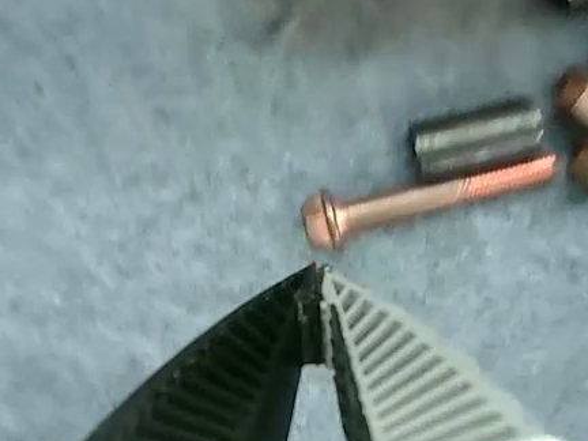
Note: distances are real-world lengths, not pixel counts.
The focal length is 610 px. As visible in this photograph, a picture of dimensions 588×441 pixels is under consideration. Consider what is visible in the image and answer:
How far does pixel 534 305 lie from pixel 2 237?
16.8 centimetres

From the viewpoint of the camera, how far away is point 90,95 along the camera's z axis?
7.35 inches

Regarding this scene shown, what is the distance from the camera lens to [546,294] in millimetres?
190

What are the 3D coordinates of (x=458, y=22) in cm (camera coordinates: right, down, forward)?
(4.7, -5.7, 17.1)

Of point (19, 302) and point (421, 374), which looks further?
point (19, 302)

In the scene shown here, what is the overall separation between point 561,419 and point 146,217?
150mm

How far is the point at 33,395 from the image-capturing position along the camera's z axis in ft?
0.706

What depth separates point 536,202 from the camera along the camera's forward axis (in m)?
0.182

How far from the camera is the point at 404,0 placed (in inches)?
6.74

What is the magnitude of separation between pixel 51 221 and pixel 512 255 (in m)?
0.144

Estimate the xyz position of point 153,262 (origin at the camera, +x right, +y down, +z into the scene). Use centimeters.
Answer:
(-4.4, 1.3, 19.8)

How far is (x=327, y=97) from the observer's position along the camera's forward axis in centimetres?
18.0

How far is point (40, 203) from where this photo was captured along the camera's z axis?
0.646 feet

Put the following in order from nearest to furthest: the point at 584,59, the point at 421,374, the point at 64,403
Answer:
the point at 421,374, the point at 584,59, the point at 64,403

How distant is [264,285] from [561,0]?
0.120m

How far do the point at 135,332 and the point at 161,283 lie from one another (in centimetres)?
1.9

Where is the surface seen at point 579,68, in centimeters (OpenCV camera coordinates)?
(8.3, -4.4, 17.1)

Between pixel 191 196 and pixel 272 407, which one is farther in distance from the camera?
pixel 191 196

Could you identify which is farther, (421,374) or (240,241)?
(240,241)

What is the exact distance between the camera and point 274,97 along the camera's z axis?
0.595ft

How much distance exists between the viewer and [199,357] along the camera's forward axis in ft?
0.338

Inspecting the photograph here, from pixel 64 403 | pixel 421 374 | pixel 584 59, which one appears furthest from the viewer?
pixel 64 403

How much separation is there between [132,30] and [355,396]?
0.427ft
